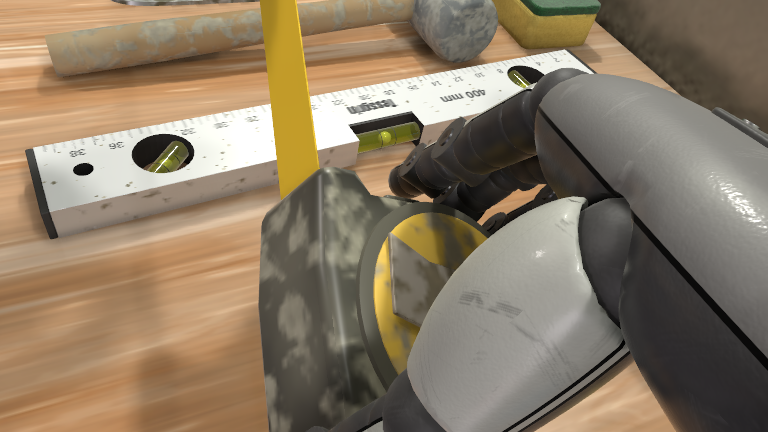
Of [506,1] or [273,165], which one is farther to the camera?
[506,1]

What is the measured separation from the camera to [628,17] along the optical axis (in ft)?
1.77

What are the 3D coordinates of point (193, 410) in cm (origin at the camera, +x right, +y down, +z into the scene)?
(-8.2, 8.3, 25.1)

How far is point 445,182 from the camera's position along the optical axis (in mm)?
159

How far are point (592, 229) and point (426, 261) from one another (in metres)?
0.07

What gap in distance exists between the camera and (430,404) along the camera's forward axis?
0.280 feet

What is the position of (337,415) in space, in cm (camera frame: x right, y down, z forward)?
(-0.9, 4.0, 11.8)

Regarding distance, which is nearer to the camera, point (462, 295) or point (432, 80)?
point (462, 295)

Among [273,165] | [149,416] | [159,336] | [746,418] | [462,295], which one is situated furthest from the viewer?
[273,165]

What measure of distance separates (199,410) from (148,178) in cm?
12.8

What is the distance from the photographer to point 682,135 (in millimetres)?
76

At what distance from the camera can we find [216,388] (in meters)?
0.26

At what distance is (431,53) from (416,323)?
15.28 inches

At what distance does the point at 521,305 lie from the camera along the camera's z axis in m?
0.08

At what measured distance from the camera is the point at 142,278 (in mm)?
292

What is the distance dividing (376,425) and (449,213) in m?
0.07

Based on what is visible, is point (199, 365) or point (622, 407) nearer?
point (199, 365)

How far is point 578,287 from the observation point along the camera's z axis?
0.07 meters

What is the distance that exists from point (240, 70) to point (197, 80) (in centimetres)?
3.3

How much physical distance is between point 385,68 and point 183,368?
282 mm

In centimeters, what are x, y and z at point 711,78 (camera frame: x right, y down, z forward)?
(26.7, -11.2, 47.7)

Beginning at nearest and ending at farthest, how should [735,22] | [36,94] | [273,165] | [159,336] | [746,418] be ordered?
[746,418]
[159,336]
[273,165]
[36,94]
[735,22]

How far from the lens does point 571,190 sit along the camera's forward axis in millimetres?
89
